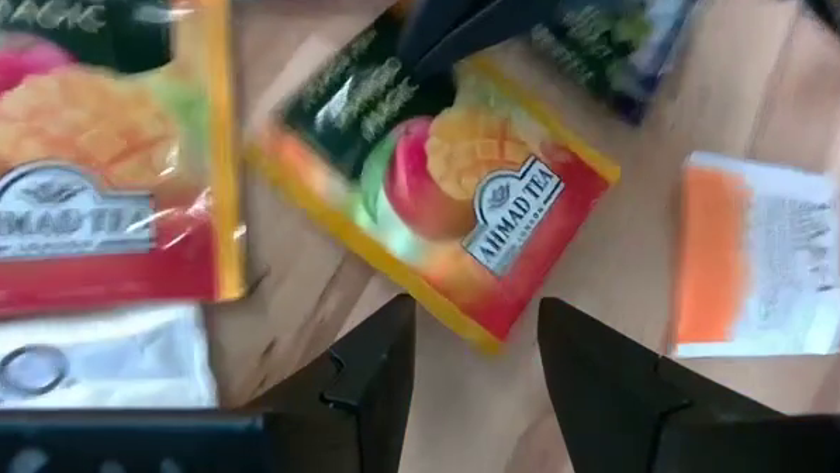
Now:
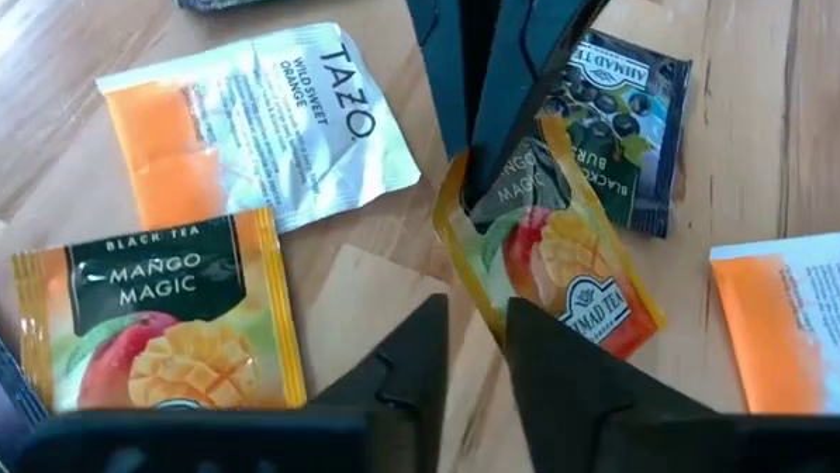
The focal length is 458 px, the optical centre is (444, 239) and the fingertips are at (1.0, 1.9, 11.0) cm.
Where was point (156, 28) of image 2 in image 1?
out of view
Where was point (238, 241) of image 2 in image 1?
out of view
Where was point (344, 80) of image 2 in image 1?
out of view
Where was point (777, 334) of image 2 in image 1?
[725, 247]
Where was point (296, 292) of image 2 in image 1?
[243, 74]
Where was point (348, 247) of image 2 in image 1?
[315, 40]
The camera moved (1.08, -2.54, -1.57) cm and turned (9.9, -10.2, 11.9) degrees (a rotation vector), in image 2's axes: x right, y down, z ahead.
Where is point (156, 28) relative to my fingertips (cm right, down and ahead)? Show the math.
Match in image 1: out of view, so can't triangulate
Depth by eye ≈ 15.3 cm
Right of the camera ≈ -9.8 cm
Down from the camera ≈ -7.2 cm
Offset = (right, down, depth) - fingertips = (-9.8, -7.2, 15.3) - (1.0, 1.9, 11.0) = (-10.8, -9.1, 4.3) cm
Between the fingers? no
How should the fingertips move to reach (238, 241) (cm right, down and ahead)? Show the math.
Match in image 1: out of view, so can't triangulate
Depth by eye ≈ 13.0 cm
Right of the camera = (x - centre x) * depth / focal length = (238 - 444) * 13.0 / 458 = -5.8 cm
Down from the camera = (y - centre y) * depth / focal length = (241 - 239) * 13.0 / 458 = 0.1 cm
Offset = (right, down, depth) - fingertips = (-5.8, 0.1, 13.0) - (1.0, 1.9, 11.0) = (-6.8, -1.8, 2.0) cm
Between the fingers? no
